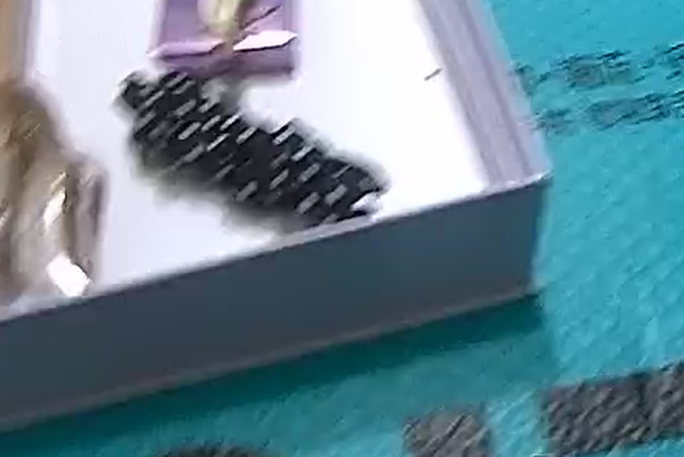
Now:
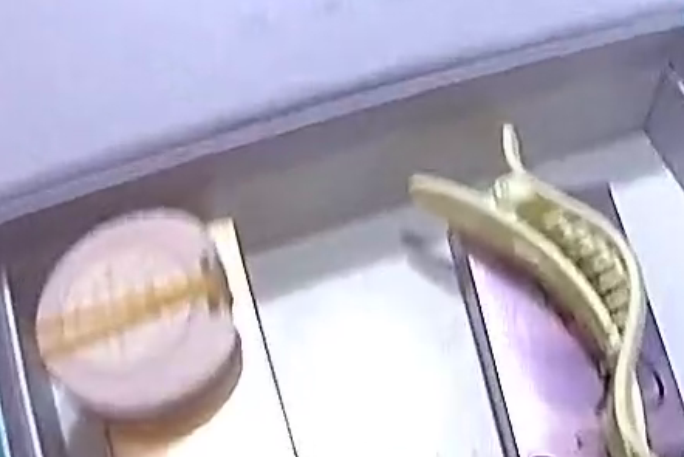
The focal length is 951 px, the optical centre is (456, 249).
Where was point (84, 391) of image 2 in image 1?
out of view
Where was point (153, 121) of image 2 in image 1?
out of view
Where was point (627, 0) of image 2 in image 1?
out of view
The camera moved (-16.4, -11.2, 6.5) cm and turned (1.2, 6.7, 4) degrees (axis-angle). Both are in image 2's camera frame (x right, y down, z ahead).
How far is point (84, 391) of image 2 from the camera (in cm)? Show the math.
Match in image 1: out of view, so can't triangulate
Estimated depth ≈ 20.5 cm
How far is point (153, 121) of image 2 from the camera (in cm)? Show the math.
Match in image 1: out of view, so can't triangulate
Estimated depth ≈ 23.4 cm
